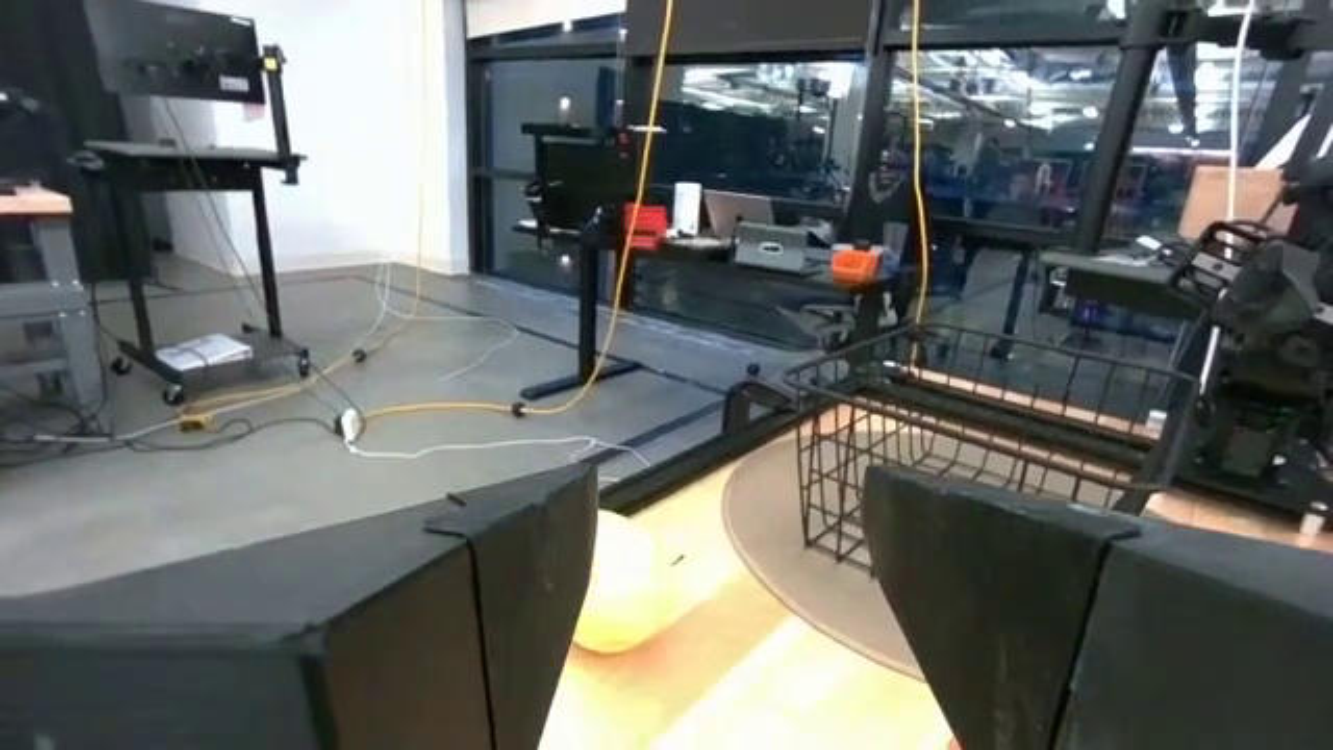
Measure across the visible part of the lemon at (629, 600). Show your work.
Actual size ≈ 7.1 cm
Endpoints: (619, 653), (644, 530)
Size in the image = √((644 - 619)² + (653 - 530)²) = 126 px
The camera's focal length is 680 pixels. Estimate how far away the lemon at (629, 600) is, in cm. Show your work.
Distance from the camera = focal length · actual size / size in the image = 680 · 7.1 / 126 = 38.3 cm
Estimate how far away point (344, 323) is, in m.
3.854
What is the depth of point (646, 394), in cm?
336.9
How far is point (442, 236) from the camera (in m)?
5.042
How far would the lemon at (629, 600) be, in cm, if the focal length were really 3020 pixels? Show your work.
Distance from the camera = focal length · actual size / size in the image = 3020 · 7.1 / 126 = 170.2 cm
